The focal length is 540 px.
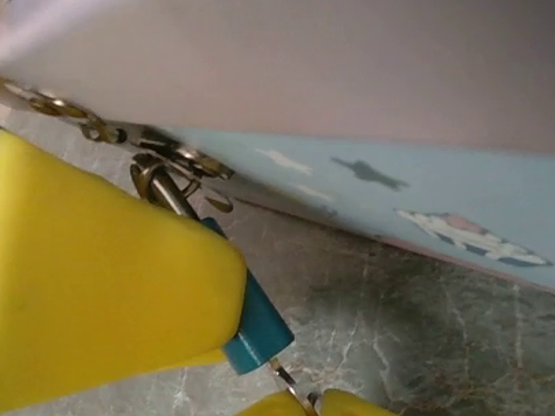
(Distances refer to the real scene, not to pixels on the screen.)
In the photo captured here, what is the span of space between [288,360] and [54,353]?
7.2cm

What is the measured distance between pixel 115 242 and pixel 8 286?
0.044 ft

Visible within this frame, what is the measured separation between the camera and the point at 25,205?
2.58 inches

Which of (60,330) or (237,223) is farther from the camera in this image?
(237,223)

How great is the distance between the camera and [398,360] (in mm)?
105

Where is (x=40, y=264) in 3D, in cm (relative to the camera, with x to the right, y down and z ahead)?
(-2.8, 0.7, 6.6)

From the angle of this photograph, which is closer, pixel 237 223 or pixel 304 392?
pixel 304 392

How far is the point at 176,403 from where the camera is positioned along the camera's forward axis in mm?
160

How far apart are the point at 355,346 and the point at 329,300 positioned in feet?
0.05

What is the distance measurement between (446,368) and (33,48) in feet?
0.28

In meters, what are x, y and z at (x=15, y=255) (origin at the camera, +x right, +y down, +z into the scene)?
(-0.030, 0.006, 0.065)

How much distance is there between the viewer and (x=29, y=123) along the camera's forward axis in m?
0.46

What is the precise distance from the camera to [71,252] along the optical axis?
69 mm

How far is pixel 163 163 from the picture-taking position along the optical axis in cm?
9.7

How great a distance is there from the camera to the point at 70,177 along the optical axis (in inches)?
2.73

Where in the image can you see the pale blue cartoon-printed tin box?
(491, 184)

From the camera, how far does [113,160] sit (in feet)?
0.89

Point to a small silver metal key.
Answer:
[306,404]

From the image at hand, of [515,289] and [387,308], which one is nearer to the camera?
[515,289]
